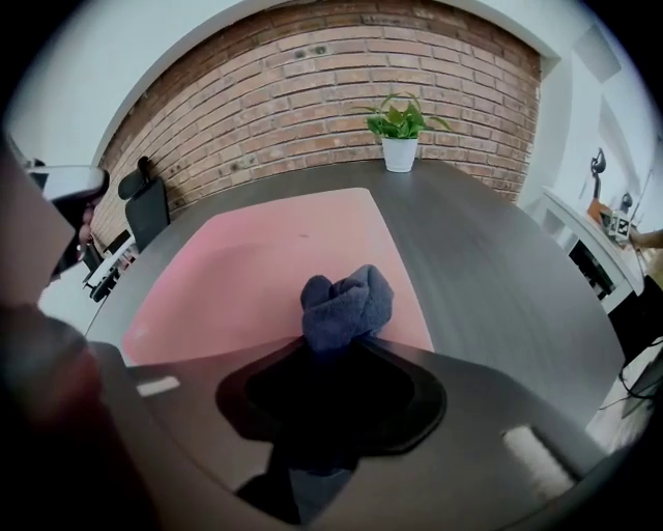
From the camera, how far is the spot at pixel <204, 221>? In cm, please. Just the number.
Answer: 39.1
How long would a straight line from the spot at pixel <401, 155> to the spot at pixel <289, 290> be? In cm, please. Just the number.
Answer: 45.7
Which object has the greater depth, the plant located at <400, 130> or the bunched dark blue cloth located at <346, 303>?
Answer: plant
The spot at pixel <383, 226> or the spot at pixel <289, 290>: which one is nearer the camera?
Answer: spot at pixel <289, 290>
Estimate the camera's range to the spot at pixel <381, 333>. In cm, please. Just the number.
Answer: 12.1
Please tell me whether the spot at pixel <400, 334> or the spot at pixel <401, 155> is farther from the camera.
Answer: spot at pixel <401, 155>
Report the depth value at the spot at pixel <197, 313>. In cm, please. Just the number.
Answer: 15.9
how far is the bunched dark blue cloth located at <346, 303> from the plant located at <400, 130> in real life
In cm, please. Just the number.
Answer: 48.4
